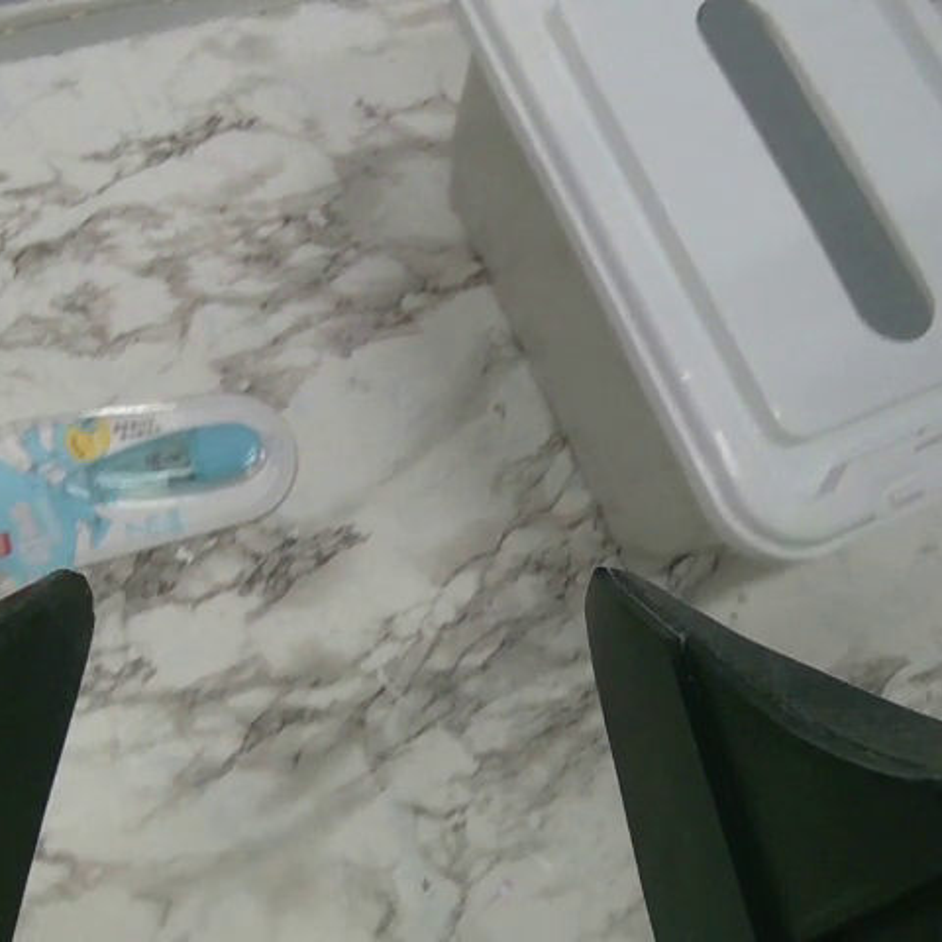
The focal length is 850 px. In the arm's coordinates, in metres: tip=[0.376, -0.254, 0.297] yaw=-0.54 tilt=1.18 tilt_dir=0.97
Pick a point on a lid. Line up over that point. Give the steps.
Lid: pixel (864, 305)
Where the gripper would land: (282, 691)
Gap right in the picture ≈ 0.219 m
Gap up in the picture ≈ 0.141 m
Picture right, in the arm's axes = (cos(yaw), sin(yaw)) = (cos(-0.54), sin(-0.54)) = (0.858, -0.514)
Picture up, in the arm's axes = (-sin(yaw), cos(yaw)) = (0.514, 0.858)
Move = gap right · picture right + gap up · picture up = 0.219 · (0.858, -0.514) + 0.141 · (0.514, 0.858) = (0.260, 0.008) m
Target = tip + move = (0.376, -0.254) + (0.260, 0.008) = (0.636, -0.246) m
Distance to move = √(0.260² + 0.008²) = 0.260 m
Lined up before moving (within 0.02 m)? 0.260 ≥ 0.02, so no
